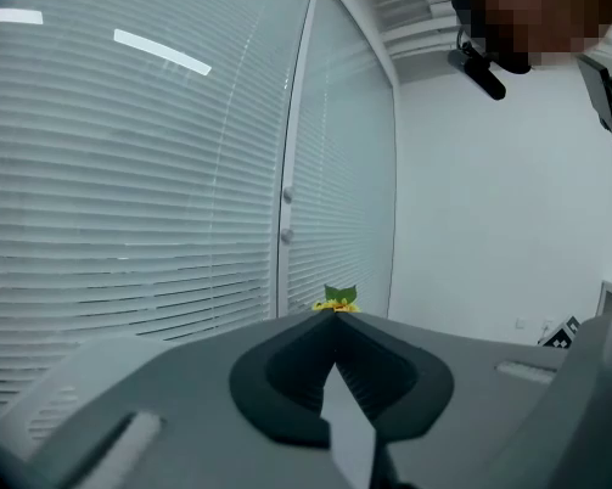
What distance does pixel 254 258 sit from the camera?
43.9 centimetres

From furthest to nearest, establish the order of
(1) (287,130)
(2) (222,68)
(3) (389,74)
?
(3) (389,74), (1) (287,130), (2) (222,68)

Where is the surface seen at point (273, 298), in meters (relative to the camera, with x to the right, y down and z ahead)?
(-0.087, 0.142, 0.482)

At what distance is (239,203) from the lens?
0.39 meters

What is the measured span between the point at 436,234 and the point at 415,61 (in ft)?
6.47

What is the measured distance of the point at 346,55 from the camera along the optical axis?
1.967 ft

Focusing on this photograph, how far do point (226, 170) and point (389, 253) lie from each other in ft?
4.02

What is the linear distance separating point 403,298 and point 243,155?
1533mm

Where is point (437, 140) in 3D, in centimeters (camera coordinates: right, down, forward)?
(112.1, -89.0, 117.8)

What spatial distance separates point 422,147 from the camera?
4.111 ft

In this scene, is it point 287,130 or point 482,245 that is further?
point 482,245

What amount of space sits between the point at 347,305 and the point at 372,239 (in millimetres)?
573

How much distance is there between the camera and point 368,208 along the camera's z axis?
893 mm

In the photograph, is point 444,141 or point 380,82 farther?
point 444,141

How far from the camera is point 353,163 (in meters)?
0.73

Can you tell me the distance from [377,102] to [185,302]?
1371 millimetres

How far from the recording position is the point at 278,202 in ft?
1.50

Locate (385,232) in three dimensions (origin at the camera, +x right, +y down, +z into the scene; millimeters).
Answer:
(524, -71, 1144)

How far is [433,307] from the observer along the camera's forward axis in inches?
49.49

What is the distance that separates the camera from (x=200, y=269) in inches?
13.69

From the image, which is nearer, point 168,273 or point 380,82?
point 168,273

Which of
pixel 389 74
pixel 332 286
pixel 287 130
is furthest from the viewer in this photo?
pixel 389 74

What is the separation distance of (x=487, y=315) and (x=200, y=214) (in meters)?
1.87
